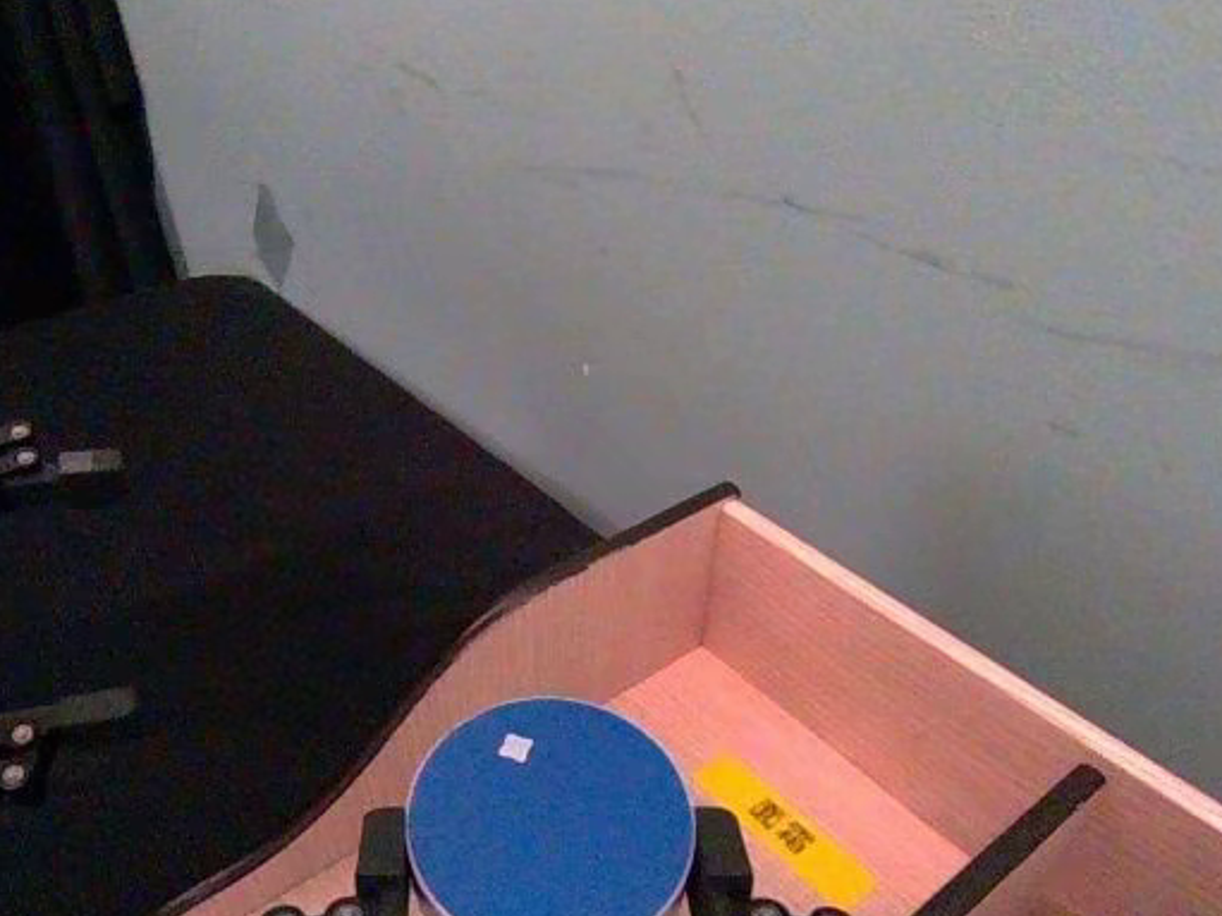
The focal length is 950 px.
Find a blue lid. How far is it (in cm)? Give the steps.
Pixel: (544, 828)
Edge pixels: (407, 828), (694, 828)
Apparent size = 694 − 407 = 287 px
Actual size ≈ 4.6 cm
Depth = focal length × actual size ÷ apparent size = 950 × 4.6 ÷ 287 = 15.2 cm
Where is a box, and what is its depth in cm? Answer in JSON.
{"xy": [536, 632], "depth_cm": 23.5}
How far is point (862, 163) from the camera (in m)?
0.28
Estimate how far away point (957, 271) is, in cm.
27.0
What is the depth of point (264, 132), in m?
0.61
